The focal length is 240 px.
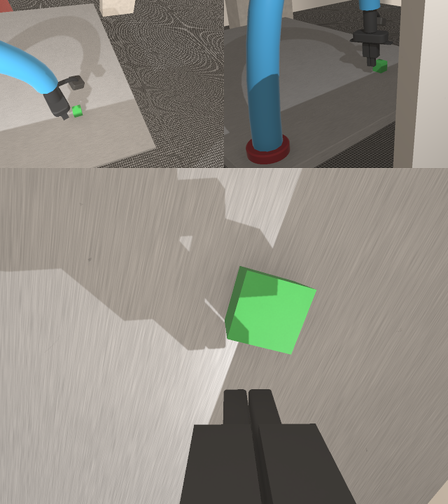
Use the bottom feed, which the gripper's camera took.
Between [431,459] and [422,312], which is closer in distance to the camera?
[422,312]

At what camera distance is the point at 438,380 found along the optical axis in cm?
16.5

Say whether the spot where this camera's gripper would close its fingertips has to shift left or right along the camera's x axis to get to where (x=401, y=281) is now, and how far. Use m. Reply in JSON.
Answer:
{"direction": "right", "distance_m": 0.092}

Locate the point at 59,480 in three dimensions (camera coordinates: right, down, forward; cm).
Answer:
(-12.6, 11.1, 18.3)

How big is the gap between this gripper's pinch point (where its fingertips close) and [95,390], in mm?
102

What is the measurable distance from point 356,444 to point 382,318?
0.324 ft

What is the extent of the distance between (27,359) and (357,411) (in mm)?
224

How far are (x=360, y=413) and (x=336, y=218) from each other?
0.132m

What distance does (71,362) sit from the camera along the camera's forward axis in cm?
15.1

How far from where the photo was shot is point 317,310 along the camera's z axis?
145 mm

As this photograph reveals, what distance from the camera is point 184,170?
11.8 centimetres

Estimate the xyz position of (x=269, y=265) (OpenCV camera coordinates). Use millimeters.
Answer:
(26, -40, 135)

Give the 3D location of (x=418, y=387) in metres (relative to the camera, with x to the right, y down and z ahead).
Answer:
(0.135, 0.035, 0.166)

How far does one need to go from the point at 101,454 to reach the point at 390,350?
215mm

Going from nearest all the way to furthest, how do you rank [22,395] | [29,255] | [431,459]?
[29,255]
[22,395]
[431,459]

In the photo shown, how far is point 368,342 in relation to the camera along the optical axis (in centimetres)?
15.3

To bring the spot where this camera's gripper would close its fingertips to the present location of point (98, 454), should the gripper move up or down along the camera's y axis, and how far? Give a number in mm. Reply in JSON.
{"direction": "down", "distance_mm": 52}

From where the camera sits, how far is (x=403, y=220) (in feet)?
0.425

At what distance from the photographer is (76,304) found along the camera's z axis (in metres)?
0.139

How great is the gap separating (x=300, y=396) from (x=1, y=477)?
0.231 m

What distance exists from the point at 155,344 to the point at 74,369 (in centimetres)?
5.6

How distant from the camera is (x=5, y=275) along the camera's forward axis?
5.19 inches

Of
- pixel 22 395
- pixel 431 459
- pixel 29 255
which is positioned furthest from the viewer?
pixel 431 459

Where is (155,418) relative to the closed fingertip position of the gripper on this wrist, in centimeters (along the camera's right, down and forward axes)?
(-6.0, 2.2, 4.1)

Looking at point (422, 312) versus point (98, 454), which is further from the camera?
point (98, 454)

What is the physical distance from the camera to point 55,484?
184 mm
